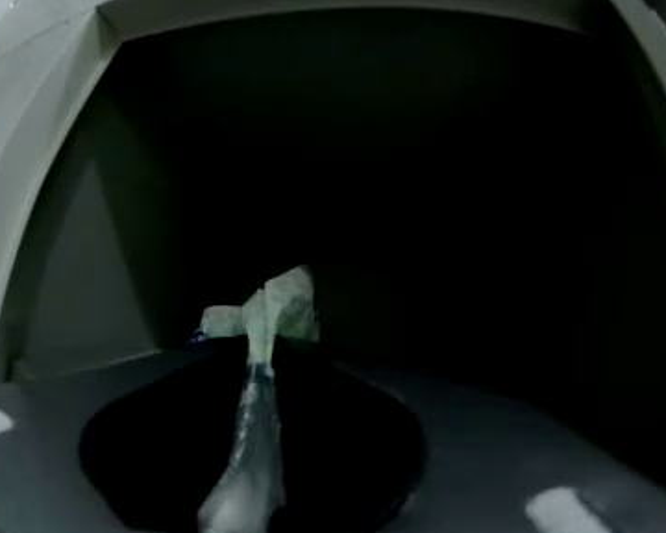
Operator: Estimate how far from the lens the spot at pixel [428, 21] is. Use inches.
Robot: 3.5 in.
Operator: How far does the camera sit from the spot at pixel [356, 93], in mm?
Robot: 138 mm.
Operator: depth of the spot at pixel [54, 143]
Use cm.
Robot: 8.6 cm.
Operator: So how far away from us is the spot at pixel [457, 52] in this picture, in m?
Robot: 0.101 m.
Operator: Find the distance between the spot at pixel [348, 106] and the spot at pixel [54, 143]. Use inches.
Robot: 6.5 in.
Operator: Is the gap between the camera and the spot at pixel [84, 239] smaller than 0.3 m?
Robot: Yes.
